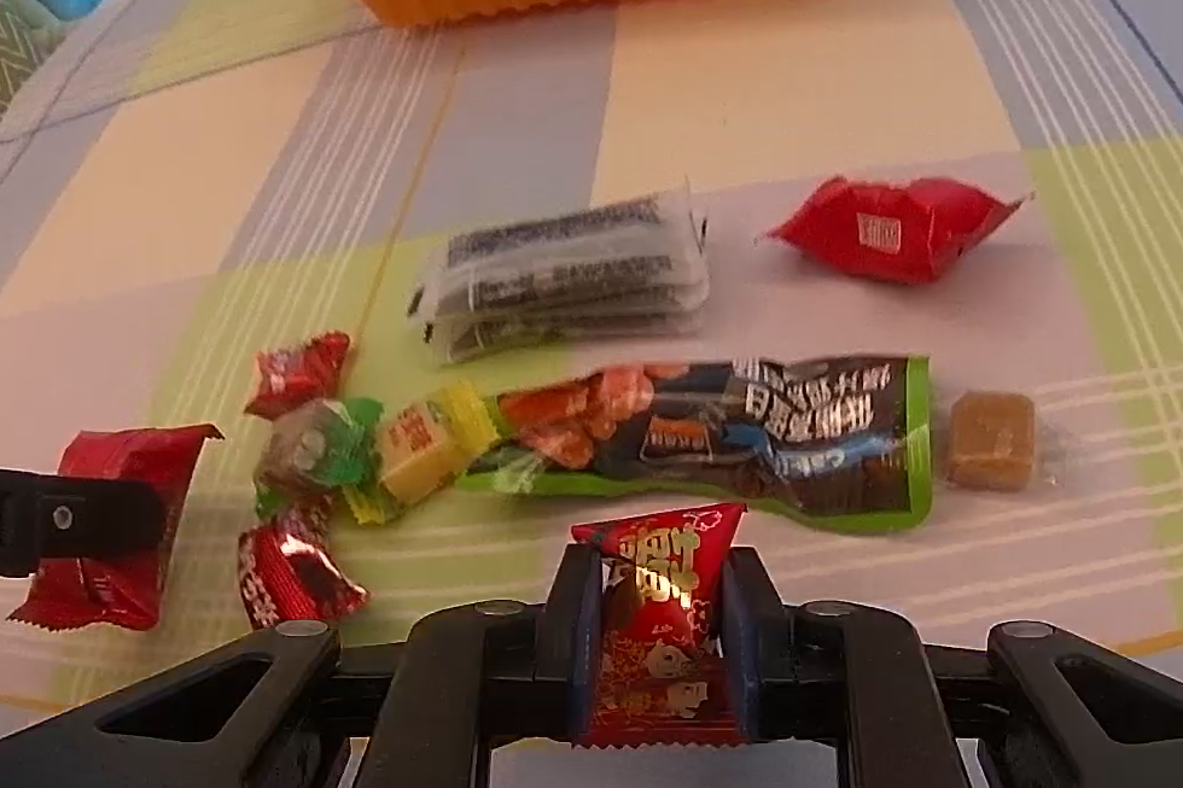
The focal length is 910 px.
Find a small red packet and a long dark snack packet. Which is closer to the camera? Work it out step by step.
Small red packet: pixel (905, 234), depth ≈ 23.2 cm
Long dark snack packet: pixel (826, 442), depth ≈ 20.0 cm
Comparison: 20.0 < 23.2
Closer: long dark snack packet
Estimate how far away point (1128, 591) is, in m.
0.178
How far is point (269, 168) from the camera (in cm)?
35.5
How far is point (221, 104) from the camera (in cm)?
40.5
